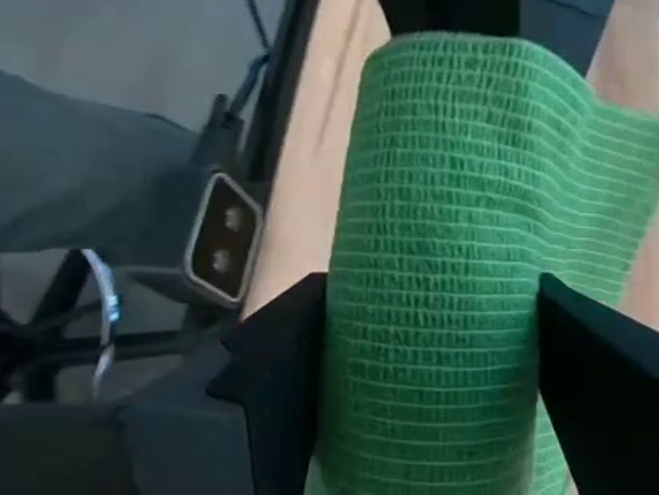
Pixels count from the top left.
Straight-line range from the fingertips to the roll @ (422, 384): 2.9 cm.
